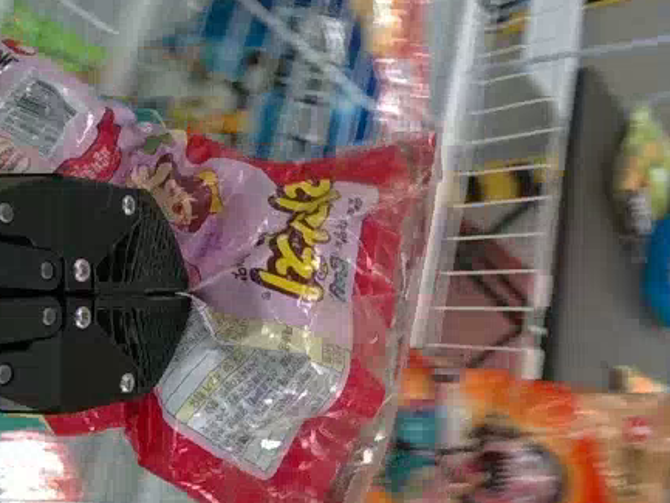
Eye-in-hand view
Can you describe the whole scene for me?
Two black gripper jaws are pinching a shiny pink and red snack bag with yellow Korean lettering, a cartoon figure and a printed label. Behind it are white wire racks and other colorful packages, including an orange one at the lower right. Much of the background is blurry, and the view seems to be turned on its side.

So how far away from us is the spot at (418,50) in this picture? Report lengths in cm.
48.8 cm.

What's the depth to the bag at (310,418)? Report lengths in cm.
18.6 cm.

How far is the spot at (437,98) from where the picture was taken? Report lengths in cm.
50.2 cm.

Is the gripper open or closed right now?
The gripper looks closed, with its two black jaws pressed together.

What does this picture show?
It shows a black gripper holding a pink and red snack bag in front of white wire racks and other colorful packages.

